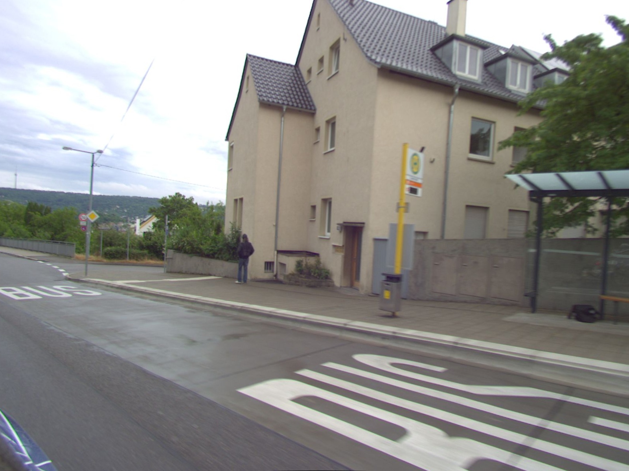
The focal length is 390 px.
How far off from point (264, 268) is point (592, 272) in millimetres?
11190

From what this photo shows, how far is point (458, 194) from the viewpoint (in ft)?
43.7

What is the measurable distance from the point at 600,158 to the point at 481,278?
149 inches

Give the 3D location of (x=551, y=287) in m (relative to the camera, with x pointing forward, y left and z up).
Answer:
(8.59, -5.26, -1.12)

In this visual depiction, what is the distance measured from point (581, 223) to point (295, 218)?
10.3 m

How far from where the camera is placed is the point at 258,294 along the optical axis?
11.5m

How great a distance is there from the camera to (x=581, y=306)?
24.5 ft

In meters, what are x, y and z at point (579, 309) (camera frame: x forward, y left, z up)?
(8.29, -5.68, -1.53)

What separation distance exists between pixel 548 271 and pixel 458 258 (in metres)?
2.09

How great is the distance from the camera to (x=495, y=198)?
1403cm

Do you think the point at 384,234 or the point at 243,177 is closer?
the point at 384,234

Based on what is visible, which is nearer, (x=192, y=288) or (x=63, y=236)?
(x=192, y=288)

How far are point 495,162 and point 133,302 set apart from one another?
12.5 metres

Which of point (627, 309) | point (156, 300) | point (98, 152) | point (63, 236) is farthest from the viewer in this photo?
point (63, 236)

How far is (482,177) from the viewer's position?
13.7 meters

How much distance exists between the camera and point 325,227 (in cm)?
1549

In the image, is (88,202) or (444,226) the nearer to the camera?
(444,226)

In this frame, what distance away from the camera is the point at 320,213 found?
15437 millimetres

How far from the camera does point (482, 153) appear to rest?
606 inches

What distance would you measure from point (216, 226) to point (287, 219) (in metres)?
5.77

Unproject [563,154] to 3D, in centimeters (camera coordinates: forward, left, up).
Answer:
(884, -570, 180)

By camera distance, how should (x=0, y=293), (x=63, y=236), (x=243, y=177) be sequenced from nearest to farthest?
(x=0, y=293) → (x=243, y=177) → (x=63, y=236)

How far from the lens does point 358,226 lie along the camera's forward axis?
1218cm
